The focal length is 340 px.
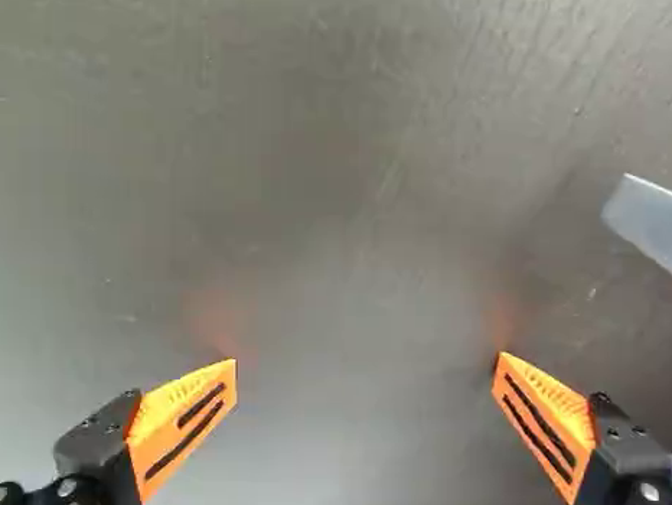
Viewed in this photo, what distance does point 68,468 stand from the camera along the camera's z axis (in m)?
0.10

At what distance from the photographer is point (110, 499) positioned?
98 millimetres

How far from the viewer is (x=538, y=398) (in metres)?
0.13

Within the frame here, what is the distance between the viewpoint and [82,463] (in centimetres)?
9.8

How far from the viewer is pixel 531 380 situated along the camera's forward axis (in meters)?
0.14
